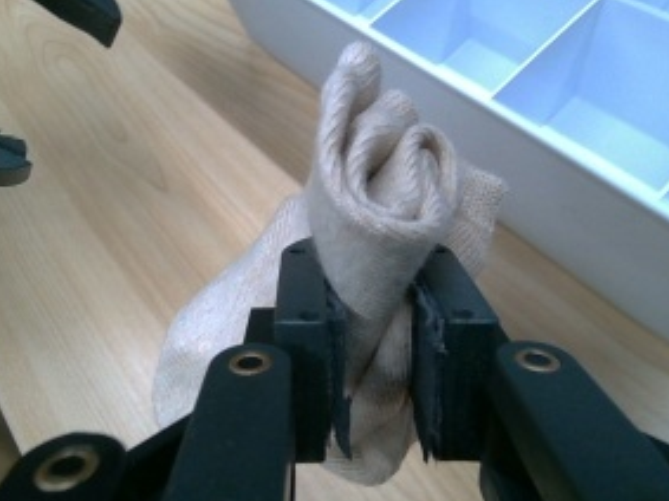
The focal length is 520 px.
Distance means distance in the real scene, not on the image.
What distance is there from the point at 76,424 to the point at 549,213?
0.693 ft

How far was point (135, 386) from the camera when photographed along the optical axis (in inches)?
8.85

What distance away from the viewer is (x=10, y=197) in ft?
0.953

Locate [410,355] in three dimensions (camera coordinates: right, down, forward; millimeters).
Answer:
(12, 17, 83)

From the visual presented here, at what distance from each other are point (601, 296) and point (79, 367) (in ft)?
0.740

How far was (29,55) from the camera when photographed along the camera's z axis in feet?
1.127

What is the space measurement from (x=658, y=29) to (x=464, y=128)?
8.0 centimetres

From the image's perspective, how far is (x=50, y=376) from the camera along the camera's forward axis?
0.236 meters

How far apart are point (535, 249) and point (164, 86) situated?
225 millimetres

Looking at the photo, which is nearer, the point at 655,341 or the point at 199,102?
the point at 655,341

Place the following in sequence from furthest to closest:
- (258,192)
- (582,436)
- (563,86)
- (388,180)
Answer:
(258,192) → (563,86) → (388,180) → (582,436)

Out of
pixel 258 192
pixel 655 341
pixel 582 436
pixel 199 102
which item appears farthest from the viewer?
pixel 199 102

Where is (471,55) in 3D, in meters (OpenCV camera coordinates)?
(0.068, -0.097, 0.254)

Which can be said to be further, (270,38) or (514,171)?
(270,38)

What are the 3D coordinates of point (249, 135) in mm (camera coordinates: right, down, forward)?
(-45, -61, 269)

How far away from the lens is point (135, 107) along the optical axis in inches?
11.72

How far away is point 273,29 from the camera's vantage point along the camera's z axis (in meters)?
0.244

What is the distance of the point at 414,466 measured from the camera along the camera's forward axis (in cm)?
18.8

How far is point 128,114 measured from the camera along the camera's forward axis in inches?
11.67

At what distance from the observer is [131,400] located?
22.3 cm

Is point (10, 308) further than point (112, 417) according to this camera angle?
Yes

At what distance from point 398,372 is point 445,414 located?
0.014m

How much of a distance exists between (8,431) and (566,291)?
255mm
